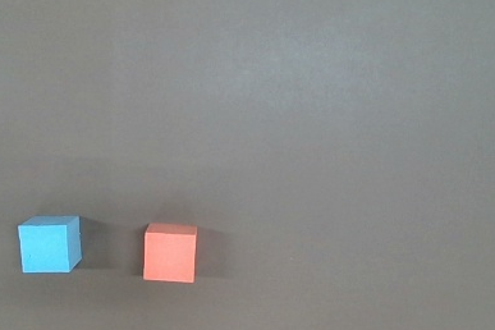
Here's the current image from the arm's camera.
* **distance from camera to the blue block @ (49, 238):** 591 millimetres
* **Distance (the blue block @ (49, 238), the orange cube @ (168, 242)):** 142 millimetres
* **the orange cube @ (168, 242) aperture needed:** 60 millimetres
